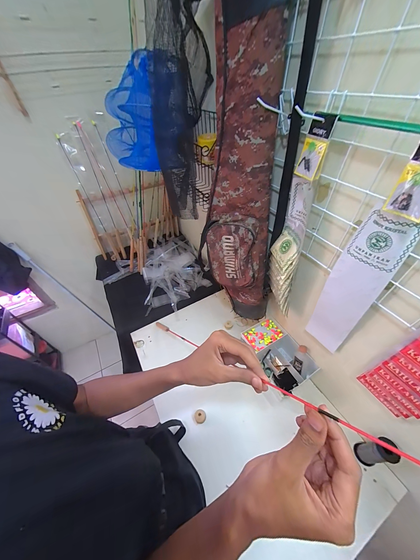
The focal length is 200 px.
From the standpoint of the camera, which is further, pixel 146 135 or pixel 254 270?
pixel 146 135

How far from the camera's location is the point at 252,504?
0.601 feet

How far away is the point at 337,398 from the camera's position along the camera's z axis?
1.970ft

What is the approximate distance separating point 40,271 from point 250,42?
1.232 meters

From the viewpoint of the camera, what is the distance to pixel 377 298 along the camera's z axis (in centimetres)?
39.2

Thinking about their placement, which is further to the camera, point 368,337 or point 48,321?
point 48,321

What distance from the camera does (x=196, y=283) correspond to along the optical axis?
98.8 cm

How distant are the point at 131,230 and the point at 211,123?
2.148 ft

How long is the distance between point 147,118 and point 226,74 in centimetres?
34.7

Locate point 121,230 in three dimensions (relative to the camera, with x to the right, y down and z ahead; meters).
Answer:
(-0.495, -0.276, 1.144)

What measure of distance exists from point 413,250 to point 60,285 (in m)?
1.468

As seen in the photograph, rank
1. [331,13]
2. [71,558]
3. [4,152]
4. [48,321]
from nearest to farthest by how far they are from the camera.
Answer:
1. [71,558]
2. [331,13]
3. [4,152]
4. [48,321]

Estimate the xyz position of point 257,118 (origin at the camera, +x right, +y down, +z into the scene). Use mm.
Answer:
(91, -306, 386)

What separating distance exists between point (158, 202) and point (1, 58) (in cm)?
67.0

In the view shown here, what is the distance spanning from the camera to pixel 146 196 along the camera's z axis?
1.102 meters

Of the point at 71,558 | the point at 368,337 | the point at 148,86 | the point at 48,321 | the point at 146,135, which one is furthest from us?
the point at 48,321

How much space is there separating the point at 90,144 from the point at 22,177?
0.362 meters

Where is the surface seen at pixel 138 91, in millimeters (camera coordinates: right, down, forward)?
(-214, -565, 611)

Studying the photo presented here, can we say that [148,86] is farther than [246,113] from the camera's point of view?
Yes

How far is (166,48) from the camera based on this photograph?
0.452m

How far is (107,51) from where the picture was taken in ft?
2.166

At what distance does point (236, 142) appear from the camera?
17.12 inches

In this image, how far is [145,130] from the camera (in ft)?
2.234
